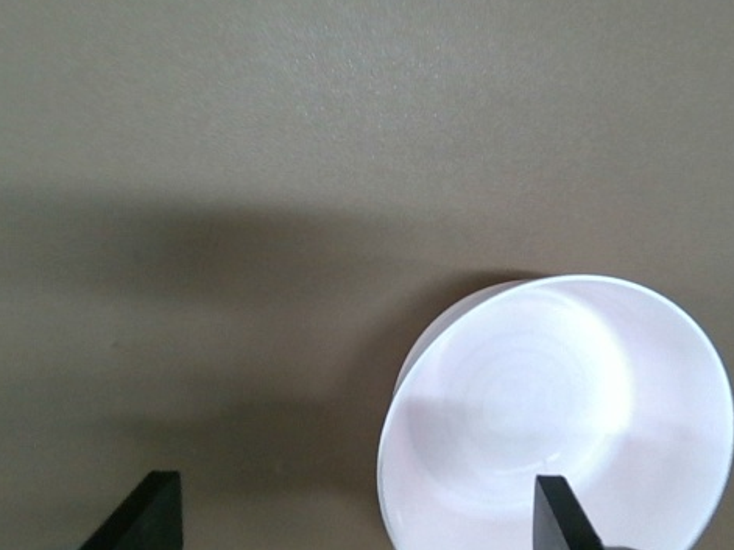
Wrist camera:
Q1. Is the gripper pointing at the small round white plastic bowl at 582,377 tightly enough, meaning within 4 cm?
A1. No

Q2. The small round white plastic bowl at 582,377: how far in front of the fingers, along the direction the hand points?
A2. 8.2 cm ahead.

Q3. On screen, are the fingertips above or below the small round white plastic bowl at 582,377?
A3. The fingertips appear below the small round white plastic bowl at 582,377 in the photo.

